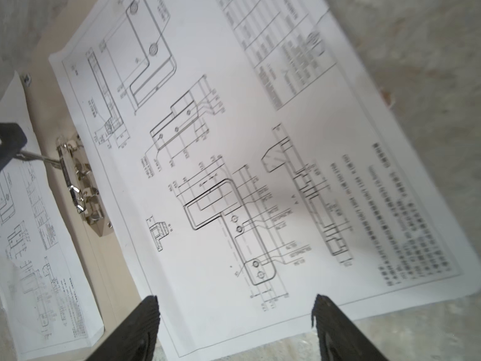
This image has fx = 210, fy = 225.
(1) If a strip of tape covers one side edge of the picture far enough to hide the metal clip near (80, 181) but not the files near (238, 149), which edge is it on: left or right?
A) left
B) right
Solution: A
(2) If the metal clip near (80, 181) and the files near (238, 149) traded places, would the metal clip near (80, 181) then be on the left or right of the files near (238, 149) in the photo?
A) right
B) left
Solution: A
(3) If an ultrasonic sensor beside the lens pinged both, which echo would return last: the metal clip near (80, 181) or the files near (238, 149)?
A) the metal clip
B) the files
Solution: A
